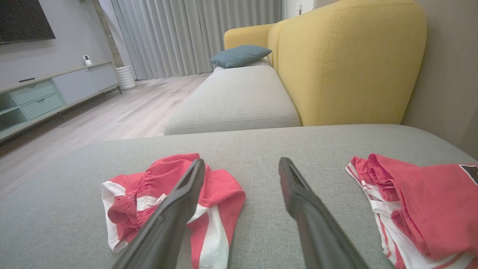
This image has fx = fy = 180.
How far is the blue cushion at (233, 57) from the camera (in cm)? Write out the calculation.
Real size ≈ 53.3 cm
Edge pixels: (213, 63), (267, 48)
Size in the image = √((267 − 213)² + (63 − 48)²) = 56 px
Distance = focal length × real size / size in the image = 180 × 53.3 / 56 = 171.3 cm
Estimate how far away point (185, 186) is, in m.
0.086
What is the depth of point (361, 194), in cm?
28.6
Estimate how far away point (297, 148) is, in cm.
40.6
